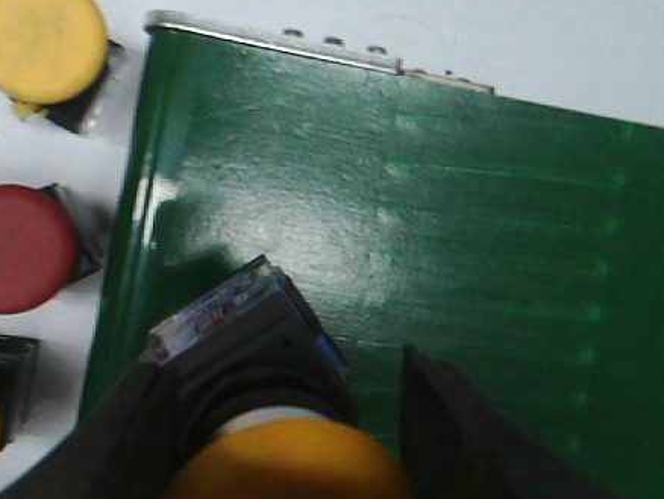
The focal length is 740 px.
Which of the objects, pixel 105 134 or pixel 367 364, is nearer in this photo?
pixel 367 364

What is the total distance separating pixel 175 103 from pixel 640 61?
0.697ft

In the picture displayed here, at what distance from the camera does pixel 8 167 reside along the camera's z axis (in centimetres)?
27.9

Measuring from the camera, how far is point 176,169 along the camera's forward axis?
0.224 meters

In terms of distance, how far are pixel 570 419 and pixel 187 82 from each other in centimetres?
16.5

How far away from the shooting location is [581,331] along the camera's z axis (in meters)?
0.253

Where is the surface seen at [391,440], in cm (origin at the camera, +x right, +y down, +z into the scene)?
(1.9, 6.1, 24.1)

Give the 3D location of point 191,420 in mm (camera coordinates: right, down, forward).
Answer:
(-26, 32, 136)

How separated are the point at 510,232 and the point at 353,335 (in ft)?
0.201

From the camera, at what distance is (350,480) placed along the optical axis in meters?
0.108

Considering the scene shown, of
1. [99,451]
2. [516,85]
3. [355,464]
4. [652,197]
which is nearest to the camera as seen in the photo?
[99,451]

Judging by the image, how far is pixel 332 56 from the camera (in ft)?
0.764

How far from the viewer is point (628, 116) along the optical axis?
33.0cm

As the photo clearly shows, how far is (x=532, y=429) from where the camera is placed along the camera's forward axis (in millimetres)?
251

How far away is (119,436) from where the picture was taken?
3.66 inches

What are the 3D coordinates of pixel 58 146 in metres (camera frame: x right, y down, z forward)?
(-0.106, -0.040, 0.282)

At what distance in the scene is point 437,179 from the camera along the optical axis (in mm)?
242

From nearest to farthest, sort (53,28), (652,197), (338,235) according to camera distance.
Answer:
(53,28) → (338,235) → (652,197)

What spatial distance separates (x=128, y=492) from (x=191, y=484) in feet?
0.059

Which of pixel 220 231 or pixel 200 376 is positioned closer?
pixel 200 376

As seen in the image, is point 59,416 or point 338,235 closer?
point 338,235

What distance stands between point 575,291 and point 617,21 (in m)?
0.141

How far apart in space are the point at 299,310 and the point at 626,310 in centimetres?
15.0
